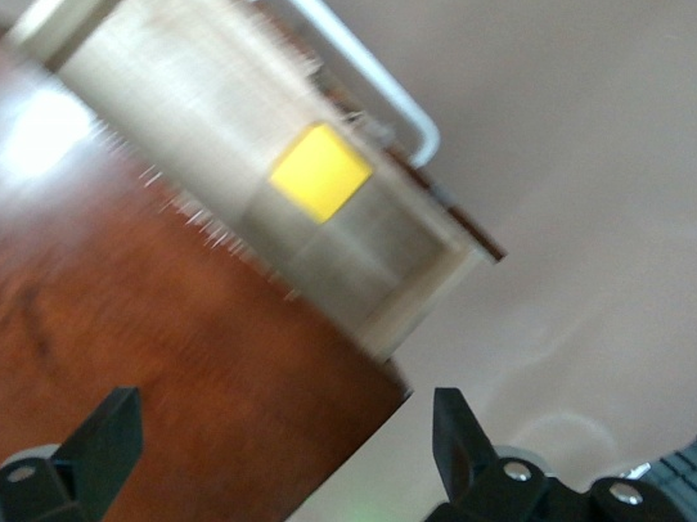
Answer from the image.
Does a 11 cm opening suffice to grasp the yellow block across its width? -> yes
Depth to the yellow block, please. [cm] Number only. -> 33.1
